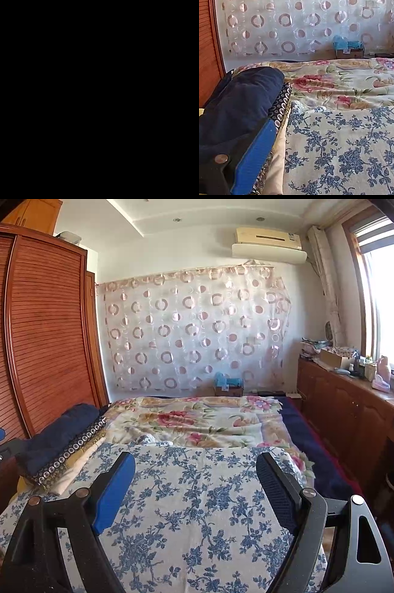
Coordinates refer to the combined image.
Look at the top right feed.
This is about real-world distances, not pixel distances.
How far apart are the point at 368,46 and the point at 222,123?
2.035 m

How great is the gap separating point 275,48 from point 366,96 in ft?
4.573

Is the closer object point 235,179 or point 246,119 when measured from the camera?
point 235,179

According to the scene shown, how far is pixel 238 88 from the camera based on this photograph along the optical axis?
14.80 inches

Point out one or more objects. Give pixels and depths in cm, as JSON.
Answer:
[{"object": "blue-flowered bedspread", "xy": [369, 172], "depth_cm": 29.8}, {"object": "folded clothes", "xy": [235, 111], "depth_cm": 33.3}]

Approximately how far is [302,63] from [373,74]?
0.547 meters

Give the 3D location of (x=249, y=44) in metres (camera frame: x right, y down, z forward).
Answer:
(-0.566, -0.589, 2.096)

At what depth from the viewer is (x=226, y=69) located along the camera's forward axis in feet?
7.476

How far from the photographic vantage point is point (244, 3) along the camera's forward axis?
6.097 feet

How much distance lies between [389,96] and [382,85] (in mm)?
124

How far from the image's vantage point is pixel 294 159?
354 millimetres

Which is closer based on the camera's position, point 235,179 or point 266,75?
point 235,179

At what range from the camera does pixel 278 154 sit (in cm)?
33.9

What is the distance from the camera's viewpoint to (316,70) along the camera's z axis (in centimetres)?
131.4

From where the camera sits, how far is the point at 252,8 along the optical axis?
6.196ft

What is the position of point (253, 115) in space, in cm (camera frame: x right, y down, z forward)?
(-7.8, 3.3, 33.1)

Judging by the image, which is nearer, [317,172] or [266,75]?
[317,172]

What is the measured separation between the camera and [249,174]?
8.6 cm
